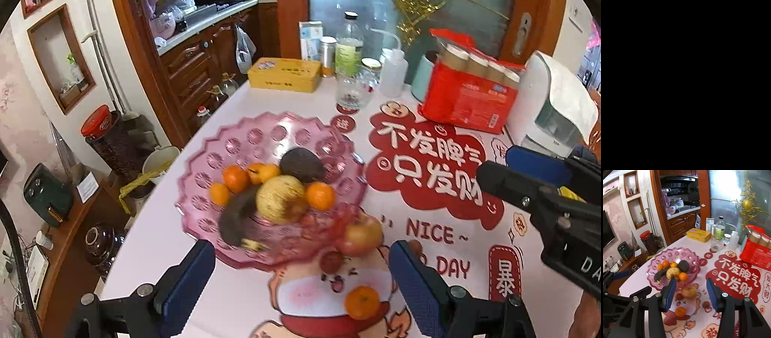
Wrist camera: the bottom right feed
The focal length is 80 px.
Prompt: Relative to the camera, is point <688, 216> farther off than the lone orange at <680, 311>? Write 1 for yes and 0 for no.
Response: 1

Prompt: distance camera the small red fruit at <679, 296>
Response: 12.1 inches.

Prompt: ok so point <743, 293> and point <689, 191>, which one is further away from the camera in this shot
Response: Point <689, 191>.

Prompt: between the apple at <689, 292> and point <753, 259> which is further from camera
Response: Point <753, 259>.

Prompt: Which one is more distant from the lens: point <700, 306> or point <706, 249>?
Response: Point <706, 249>.

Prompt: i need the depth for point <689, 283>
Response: 11.6 inches.

